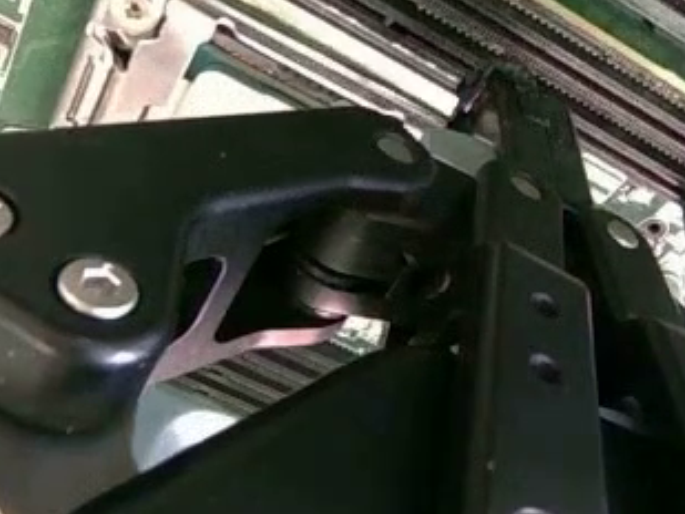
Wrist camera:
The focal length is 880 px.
> Guess how far point <156, 293> is from the lens.
The depth is 8.0 centimetres.
> Identify whichever of point <65, 501> and point <526, 136> lies farther from the camera.
Point <526, 136>, I'd say.
> Is it point <626, 435> or point <220, 87> that's closer to the camera?
Point <626, 435> sits closer.
> Please tell me the depth of point <584, 404> as seen from the camera.
Depth: 8.1 centimetres.
